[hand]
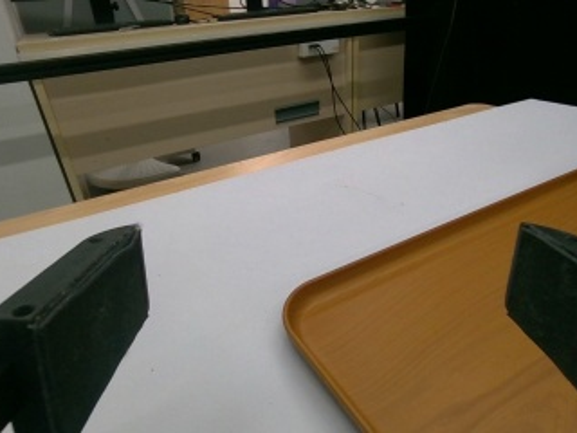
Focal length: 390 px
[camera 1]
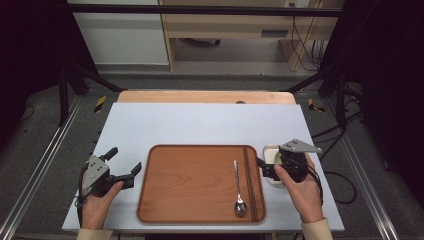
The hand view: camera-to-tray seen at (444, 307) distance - 23.4 cm
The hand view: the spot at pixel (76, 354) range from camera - 6.6 cm
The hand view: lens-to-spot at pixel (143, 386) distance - 20.2 cm
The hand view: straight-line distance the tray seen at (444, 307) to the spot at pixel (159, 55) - 98.7 cm
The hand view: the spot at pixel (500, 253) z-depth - 27.6 cm
